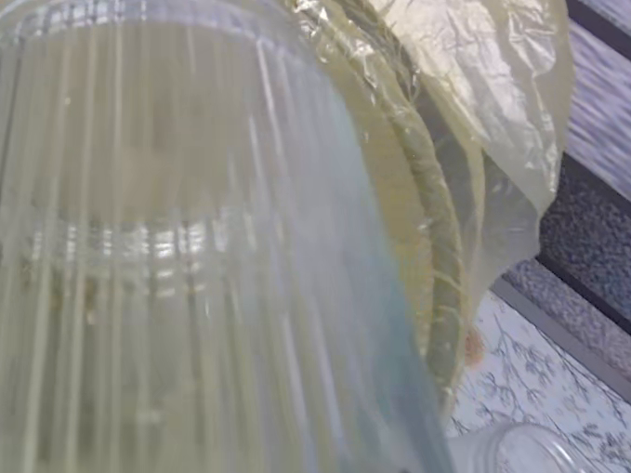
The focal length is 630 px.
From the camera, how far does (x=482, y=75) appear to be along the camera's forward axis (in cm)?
23.7

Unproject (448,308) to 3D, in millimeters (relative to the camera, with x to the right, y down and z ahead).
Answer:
(37, 19, 219)

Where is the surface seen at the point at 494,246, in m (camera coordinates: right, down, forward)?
(0.055, 0.001, 0.233)

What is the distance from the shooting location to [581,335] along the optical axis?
0.678m

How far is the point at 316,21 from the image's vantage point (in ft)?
0.838

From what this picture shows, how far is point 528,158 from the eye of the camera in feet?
0.777

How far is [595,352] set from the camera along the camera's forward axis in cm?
67.7

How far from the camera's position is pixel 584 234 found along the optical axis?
614mm

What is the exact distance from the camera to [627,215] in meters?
0.587

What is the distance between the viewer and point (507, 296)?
65.0cm

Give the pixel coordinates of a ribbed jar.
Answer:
(129,259)
